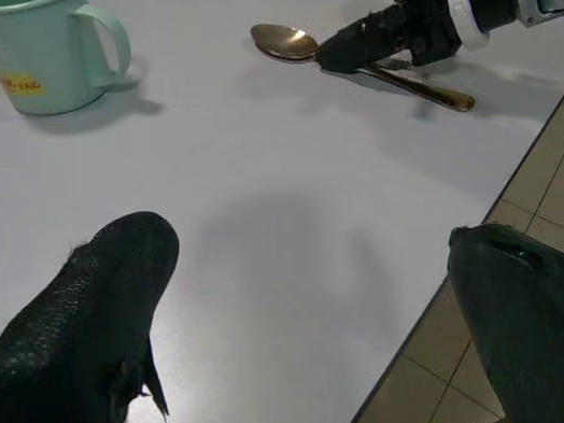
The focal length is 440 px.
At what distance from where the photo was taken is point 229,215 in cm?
24.8

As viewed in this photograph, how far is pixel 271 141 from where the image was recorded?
29.1 cm

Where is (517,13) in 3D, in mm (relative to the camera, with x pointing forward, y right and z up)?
(253, 137, 115)

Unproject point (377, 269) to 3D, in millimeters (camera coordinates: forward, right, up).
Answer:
(225, 48, -30)

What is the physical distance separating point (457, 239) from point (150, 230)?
0.219 ft

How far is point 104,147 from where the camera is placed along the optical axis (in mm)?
289

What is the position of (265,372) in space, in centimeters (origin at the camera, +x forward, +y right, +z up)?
(19.1, -0.7, -6.9)

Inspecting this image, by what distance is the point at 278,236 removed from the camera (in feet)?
0.783

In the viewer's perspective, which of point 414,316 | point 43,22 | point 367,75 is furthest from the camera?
point 367,75

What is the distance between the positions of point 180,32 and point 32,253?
249 mm

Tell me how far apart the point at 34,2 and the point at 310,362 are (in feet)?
0.854

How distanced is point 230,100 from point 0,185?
0.161 metres

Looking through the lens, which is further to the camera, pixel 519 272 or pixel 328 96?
pixel 328 96

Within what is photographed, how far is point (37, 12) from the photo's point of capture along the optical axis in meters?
0.262

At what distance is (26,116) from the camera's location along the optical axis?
1.029 ft

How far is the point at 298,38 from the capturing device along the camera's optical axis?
37.4 centimetres

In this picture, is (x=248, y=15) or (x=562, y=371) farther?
(x=248, y=15)

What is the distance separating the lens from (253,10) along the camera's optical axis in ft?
1.375

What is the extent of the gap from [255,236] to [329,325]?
63mm

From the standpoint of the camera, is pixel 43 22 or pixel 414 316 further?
pixel 43 22

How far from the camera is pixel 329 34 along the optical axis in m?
0.382

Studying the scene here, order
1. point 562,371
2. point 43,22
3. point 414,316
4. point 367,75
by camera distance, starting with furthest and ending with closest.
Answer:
1. point 367,75
2. point 43,22
3. point 414,316
4. point 562,371

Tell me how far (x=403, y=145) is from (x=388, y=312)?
0.399ft
